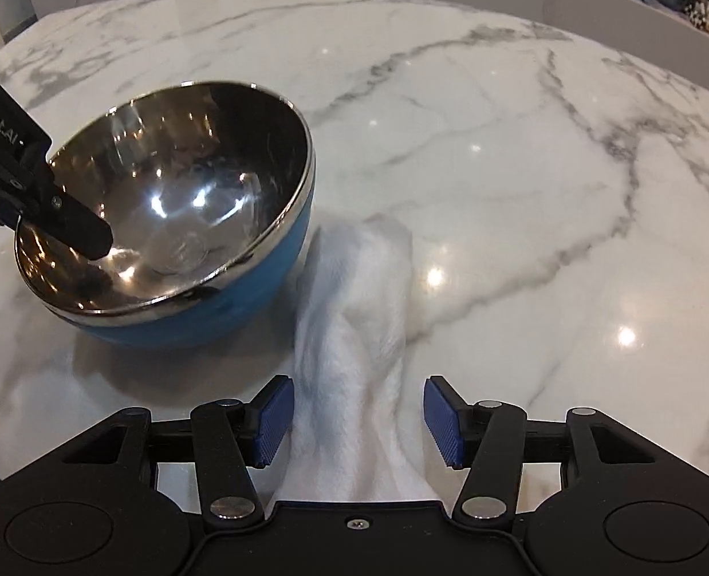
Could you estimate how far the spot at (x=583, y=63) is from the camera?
The camera is 13.7 inches from the spot at (x=583, y=63).

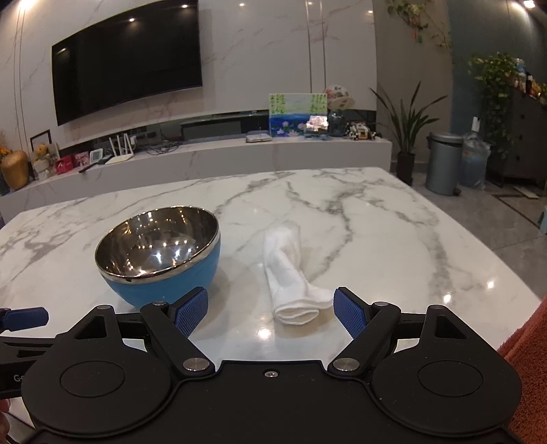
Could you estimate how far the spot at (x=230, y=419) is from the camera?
The camera is 1.6 inches from the spot at (x=230, y=419).

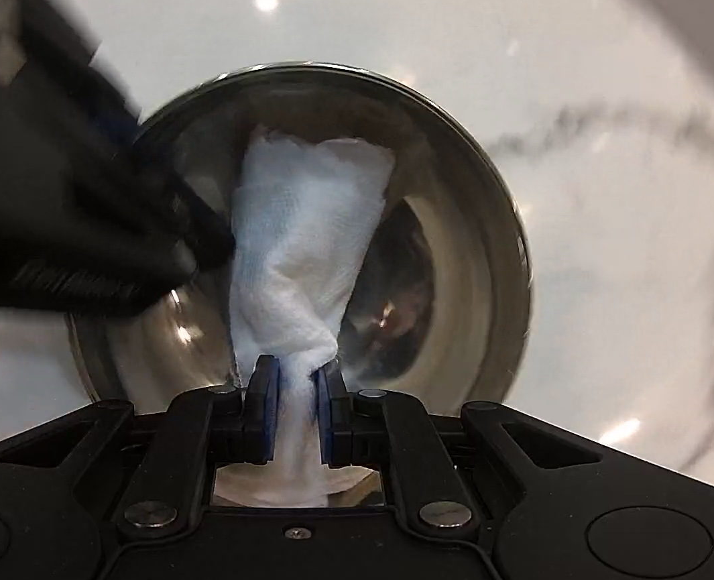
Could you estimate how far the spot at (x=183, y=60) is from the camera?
The camera is 9.2 inches from the spot at (x=183, y=60).

